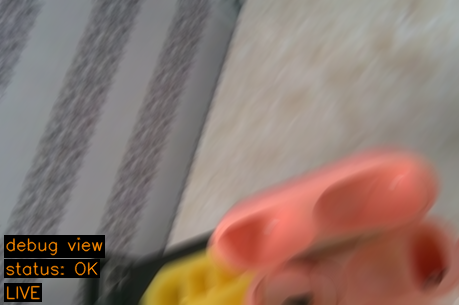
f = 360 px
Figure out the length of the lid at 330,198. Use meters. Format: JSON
{"answer_m": 0.058}
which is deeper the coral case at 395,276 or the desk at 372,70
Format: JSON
{"answer": "desk"}
